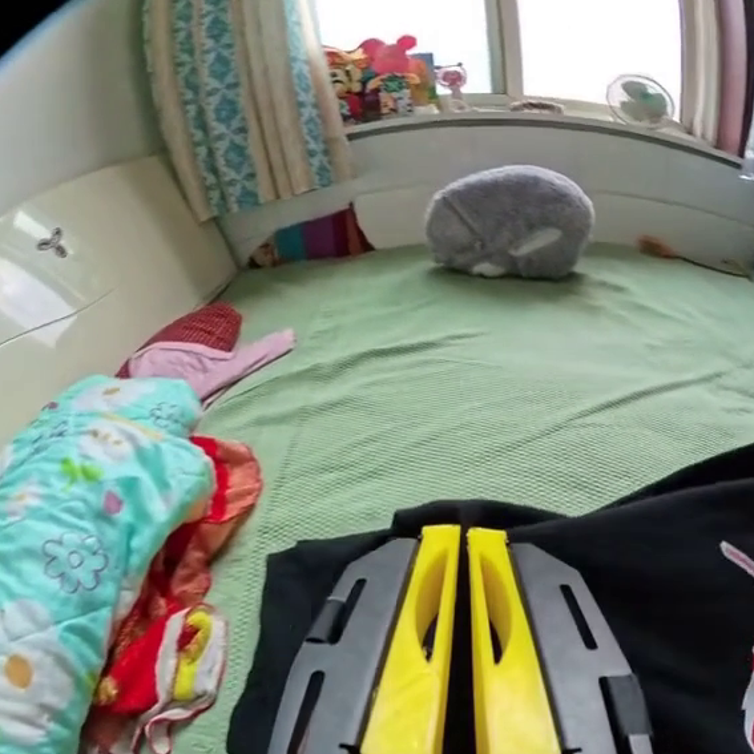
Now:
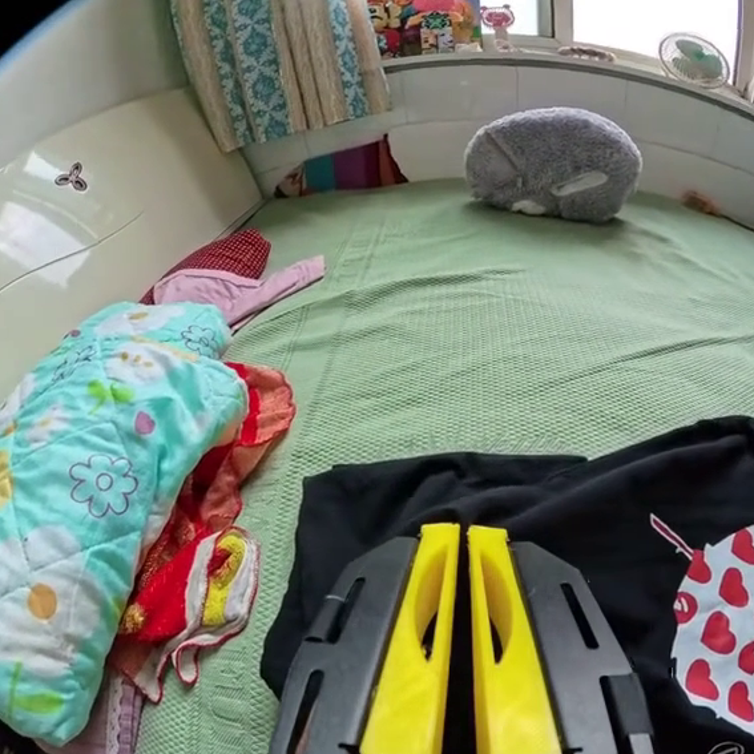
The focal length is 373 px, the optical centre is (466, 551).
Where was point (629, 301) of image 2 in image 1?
[587, 355]
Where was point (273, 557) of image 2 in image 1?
[240, 634]
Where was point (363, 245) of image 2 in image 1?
[331, 315]
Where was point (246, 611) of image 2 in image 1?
[215, 687]
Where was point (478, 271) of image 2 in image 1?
[439, 338]
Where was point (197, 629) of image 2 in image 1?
[168, 703]
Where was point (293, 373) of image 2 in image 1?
[260, 447]
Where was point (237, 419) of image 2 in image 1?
[204, 496]
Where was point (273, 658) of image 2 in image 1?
[239, 734]
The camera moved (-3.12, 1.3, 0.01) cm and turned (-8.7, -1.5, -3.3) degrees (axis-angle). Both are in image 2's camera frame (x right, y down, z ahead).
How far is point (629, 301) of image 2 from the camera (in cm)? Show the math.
Same point in image 1: (587, 355)
Lens distortion: too large to triangulate
Depth ~ 53.2 cm
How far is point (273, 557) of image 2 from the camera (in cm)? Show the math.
Same point in image 1: (240, 634)
Lens distortion: too large to triangulate
Depth ~ 37.1 cm
